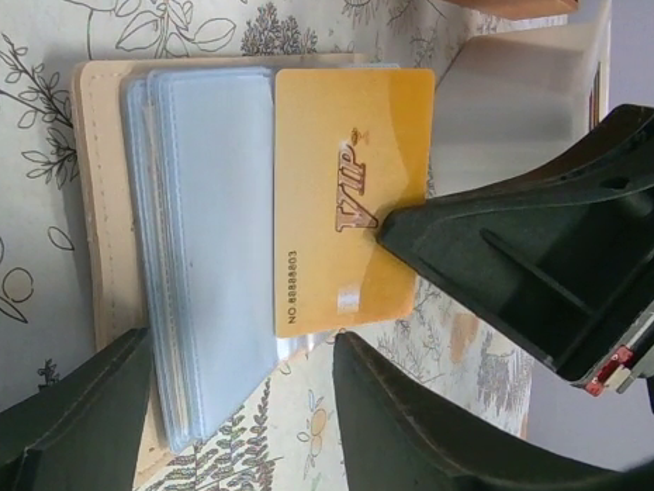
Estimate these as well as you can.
Q: Report the depth value at the gold card near column 352, row 197. In centimetres, please.
A: Around 19.6 cm.
Q: When you look at this photo, can you tell me which of the two, point column 69, row 487 or point column 311, row 280, is positioned farther away from the camera that took it?
A: Point column 311, row 280.
Q: How far off is point column 106, row 422 from whoever took this picture? In centimetres, please.
A: Around 9.4 cm.
Q: Along the viewing direction, how far away is point column 556, row 194? In centimetres, please.
A: Around 21.0 cm.
Q: Which has more distance from the camera: point column 2, row 132 or point column 625, row 310?
A: Point column 625, row 310.
Q: Please tell me the depth of point column 415, row 435 as seen from the camera. In centimetres, please.
A: Around 8.4 cm.
